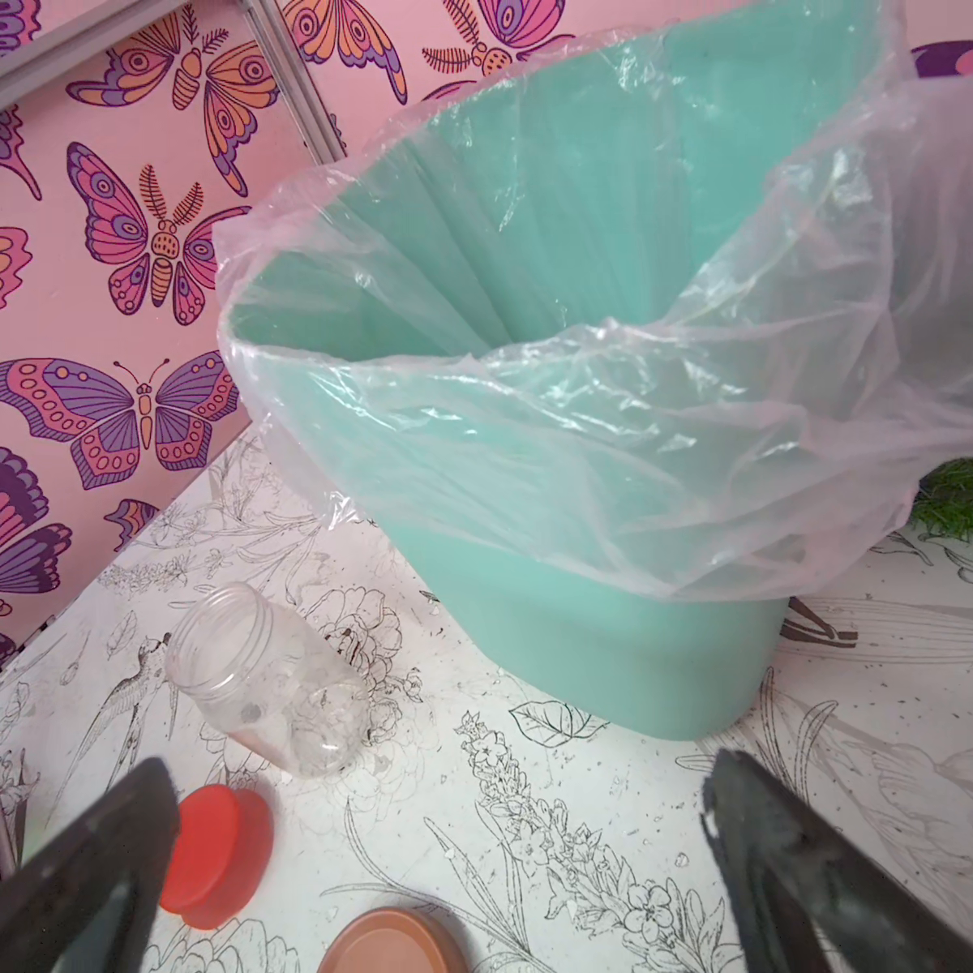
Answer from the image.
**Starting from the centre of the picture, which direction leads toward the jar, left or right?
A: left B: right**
A

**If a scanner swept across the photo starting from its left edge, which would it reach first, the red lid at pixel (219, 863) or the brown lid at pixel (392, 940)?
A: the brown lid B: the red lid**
B

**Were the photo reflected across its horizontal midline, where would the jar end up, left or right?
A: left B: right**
A

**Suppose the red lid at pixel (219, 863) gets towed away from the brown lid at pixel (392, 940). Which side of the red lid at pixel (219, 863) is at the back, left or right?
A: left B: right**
B

